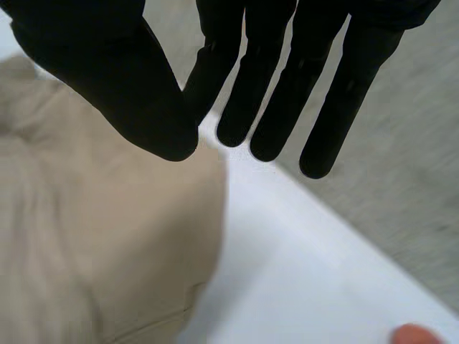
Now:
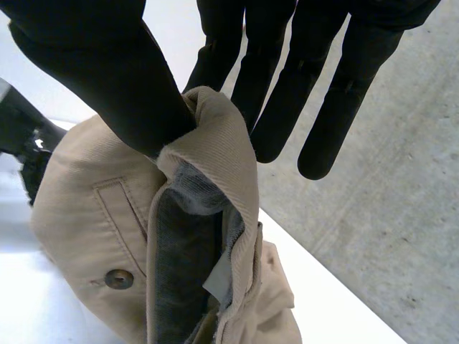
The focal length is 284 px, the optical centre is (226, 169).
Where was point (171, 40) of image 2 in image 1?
out of view
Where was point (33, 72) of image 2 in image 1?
out of view
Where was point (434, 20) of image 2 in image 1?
out of view
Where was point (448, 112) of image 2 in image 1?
out of view
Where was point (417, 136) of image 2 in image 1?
out of view
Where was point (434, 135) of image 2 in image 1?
out of view
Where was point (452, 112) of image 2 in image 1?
out of view
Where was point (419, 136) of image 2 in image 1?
out of view
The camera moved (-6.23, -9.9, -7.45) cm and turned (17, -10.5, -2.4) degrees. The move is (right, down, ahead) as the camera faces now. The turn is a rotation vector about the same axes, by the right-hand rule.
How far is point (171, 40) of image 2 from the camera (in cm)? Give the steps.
Same point in image 1: out of view, so can't triangulate
Depth by eye ≈ 90.8 cm
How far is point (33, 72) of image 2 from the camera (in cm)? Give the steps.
Same point in image 1: out of view, so can't triangulate
Depth by eye ≈ 74.1 cm
